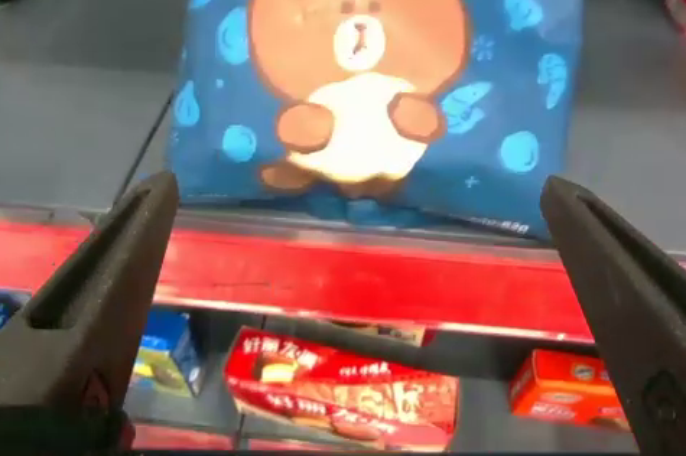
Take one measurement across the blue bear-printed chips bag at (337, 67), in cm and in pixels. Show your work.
Physical span ≈ 16.5 cm
Opposite edges: (182, 53), (572, 90)
Span in the image = √((572 − 182)² + (90 − 53)²) = 392 px
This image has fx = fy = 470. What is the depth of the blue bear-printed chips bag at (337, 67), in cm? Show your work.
Distance from the camera = focal length × physical span / span in the image = 470 × 16.5 / 392 = 19.8 cm
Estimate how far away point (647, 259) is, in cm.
8.8
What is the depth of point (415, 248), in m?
0.226
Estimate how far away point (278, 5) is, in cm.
18.0
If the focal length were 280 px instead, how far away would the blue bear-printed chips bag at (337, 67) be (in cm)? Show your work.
Distance from the camera = focal length × physical span / span in the image = 280 × 16.5 / 392 = 11.8 cm
